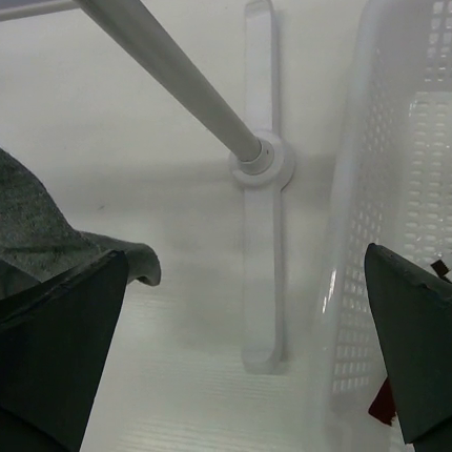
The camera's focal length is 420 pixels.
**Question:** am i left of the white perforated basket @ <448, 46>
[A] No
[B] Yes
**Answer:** B

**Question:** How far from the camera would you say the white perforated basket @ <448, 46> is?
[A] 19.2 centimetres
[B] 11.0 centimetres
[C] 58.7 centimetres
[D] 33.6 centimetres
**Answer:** D

